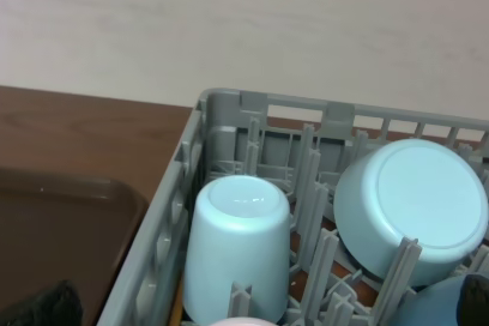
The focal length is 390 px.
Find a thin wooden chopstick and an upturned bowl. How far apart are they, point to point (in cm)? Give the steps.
Thin wooden chopstick: at (176, 315), depth ≈ 25.9 cm
Upturned bowl: at (414, 207), depth ≈ 27.9 cm
Offset in the image plane ≈ 18.0 cm
Depth offset = 27.9 - 25.9 = 2.0 cm
Distance = √(offset in the image plane² + depth offset²) = √(18.0² + 2.0²) = 18.1 cm
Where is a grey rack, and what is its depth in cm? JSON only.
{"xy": [150, 255], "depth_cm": 21.0}
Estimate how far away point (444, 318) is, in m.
0.20
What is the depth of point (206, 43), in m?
0.57
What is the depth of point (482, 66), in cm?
57.3
